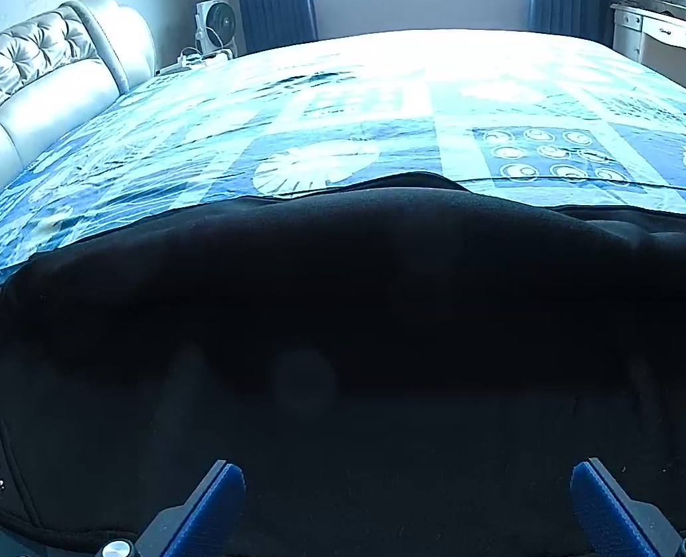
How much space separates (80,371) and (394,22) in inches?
119.87

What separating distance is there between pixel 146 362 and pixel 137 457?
0.058m

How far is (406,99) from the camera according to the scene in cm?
54.3

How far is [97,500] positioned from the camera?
5.67 inches

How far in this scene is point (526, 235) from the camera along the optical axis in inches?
7.42

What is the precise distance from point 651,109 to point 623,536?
2.303 ft

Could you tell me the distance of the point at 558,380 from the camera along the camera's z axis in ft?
0.531

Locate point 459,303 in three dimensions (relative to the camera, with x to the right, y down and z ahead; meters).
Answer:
(0.059, 0.012, 0.200)

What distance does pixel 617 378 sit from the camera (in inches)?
6.11

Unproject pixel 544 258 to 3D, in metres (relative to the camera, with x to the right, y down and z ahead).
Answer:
(0.099, -0.013, 0.187)

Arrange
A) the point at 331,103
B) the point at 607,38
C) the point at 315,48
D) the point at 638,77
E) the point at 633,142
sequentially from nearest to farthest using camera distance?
the point at 633,142, the point at 331,103, the point at 638,77, the point at 315,48, the point at 607,38

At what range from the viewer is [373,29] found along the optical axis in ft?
8.467

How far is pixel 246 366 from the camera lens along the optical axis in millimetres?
191

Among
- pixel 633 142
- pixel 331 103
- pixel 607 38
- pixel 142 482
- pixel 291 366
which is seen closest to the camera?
pixel 142 482

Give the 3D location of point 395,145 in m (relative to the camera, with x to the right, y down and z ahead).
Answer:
(0.049, -0.139, 0.404)

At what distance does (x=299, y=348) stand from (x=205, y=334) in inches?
2.21

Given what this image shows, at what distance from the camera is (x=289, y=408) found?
172 millimetres

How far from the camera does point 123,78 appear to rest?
136.3 centimetres

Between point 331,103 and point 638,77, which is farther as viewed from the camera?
point 638,77

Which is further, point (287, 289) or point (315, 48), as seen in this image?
point (315, 48)

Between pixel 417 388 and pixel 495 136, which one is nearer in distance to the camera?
pixel 417 388

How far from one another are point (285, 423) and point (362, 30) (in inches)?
121.13

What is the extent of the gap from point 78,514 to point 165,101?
1.116 metres
